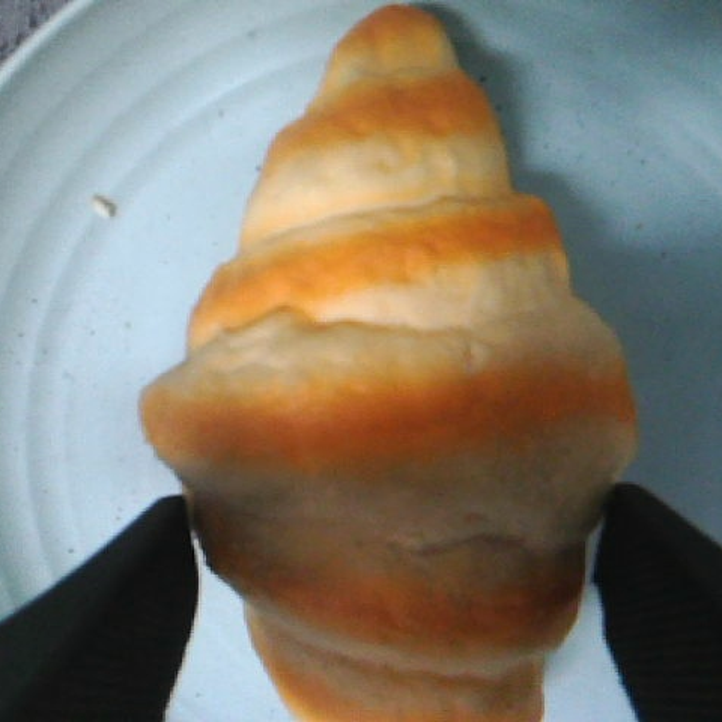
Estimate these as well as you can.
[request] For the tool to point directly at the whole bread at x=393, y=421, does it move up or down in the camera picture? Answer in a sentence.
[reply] Head up to aim at the whole bread at x=393, y=421.
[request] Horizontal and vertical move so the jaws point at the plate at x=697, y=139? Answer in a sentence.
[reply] Go 56 millimetres right and 58 millimetres up.
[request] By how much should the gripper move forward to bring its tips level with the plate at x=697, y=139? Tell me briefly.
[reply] 47 millimetres more.
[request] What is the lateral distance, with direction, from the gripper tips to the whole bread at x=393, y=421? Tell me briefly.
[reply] 2 millimetres left, roughly.
